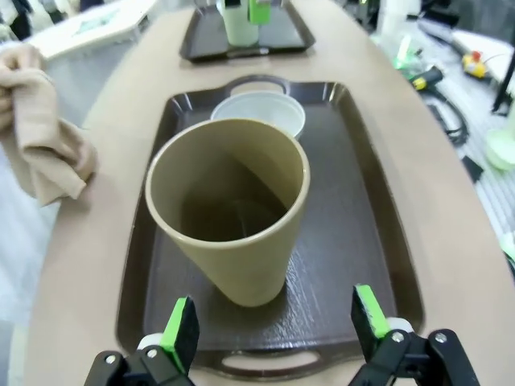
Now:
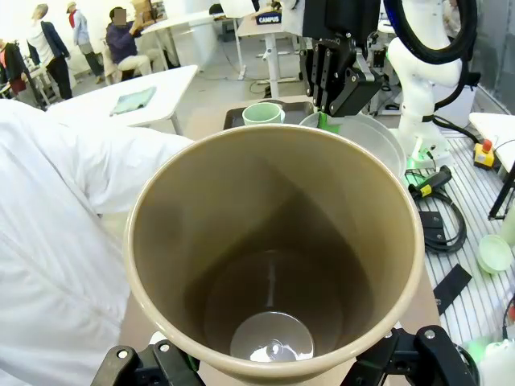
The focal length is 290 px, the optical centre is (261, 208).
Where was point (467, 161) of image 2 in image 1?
[457, 70]
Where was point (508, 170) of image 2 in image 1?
[500, 81]
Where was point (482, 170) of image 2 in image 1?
[473, 79]
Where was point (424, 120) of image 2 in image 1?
[409, 19]
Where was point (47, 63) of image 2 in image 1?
[10, 21]
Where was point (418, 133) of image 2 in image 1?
[404, 32]
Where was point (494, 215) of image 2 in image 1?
[497, 109]
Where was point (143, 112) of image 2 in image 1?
[106, 27]
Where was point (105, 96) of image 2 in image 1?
[65, 26]
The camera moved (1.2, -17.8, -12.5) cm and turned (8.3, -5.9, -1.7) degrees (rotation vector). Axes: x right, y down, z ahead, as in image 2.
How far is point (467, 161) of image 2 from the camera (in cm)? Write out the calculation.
Same point in image 1: (457, 70)
Lens distortion: too large to triangulate
Estimated depth: about 90.3 cm
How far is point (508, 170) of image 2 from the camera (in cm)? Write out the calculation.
Same point in image 1: (500, 81)
Lens distortion: too large to triangulate
Estimated depth: about 76.8 cm
